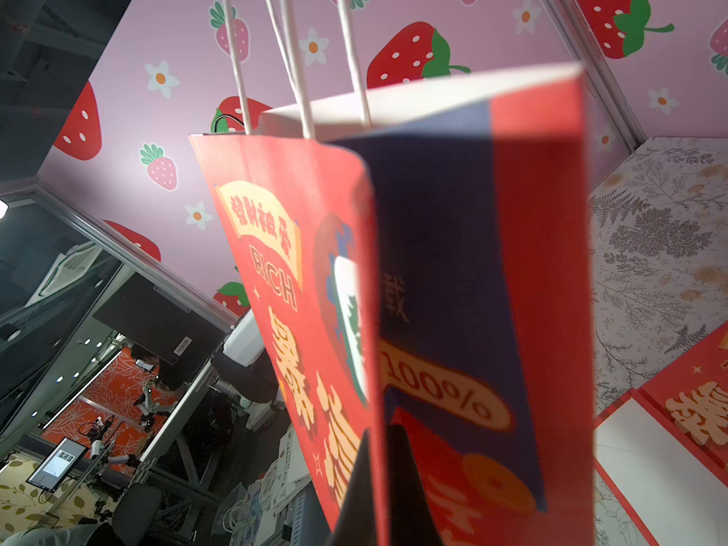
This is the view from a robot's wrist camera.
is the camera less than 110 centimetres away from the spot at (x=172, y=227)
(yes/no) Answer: Yes
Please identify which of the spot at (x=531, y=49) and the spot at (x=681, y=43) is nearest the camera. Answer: The spot at (x=681, y=43)
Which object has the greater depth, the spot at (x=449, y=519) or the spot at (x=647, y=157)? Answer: The spot at (x=647, y=157)
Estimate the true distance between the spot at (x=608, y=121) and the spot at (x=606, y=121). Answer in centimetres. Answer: 0.4 centimetres
